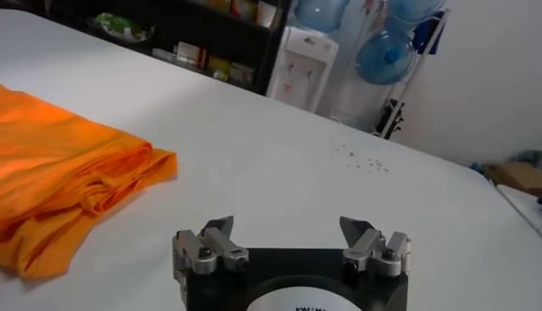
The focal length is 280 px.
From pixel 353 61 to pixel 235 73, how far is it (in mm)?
755

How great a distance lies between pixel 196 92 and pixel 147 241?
0.386 meters

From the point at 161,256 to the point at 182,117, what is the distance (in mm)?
279

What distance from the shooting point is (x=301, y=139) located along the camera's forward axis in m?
0.528

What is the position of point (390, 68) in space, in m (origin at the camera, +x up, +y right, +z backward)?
(0.437, 0.573, -1.358)

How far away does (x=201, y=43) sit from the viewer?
186.3cm

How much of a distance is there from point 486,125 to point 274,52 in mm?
1508

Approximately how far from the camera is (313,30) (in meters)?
1.494

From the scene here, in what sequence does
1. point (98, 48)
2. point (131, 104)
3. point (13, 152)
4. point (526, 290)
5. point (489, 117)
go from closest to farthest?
point (13, 152), point (526, 290), point (131, 104), point (98, 48), point (489, 117)

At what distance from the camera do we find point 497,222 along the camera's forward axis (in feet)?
1.561

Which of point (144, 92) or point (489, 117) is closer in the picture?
point (144, 92)

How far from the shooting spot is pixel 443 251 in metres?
0.363

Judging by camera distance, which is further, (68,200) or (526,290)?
(526,290)

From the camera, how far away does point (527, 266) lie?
389 mm

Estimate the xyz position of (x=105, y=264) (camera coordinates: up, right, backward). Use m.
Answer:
(-0.087, -0.137, -0.223)

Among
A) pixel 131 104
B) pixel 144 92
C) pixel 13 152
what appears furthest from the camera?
pixel 144 92

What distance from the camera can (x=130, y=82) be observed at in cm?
52.5

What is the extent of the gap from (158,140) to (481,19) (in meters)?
1.972

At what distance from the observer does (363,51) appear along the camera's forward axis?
4.864 feet

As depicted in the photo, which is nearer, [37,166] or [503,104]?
[37,166]

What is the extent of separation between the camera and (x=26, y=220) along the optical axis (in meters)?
0.233

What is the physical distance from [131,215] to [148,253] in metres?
0.048

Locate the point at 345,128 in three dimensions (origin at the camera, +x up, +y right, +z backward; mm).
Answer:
(67, 168, -650)
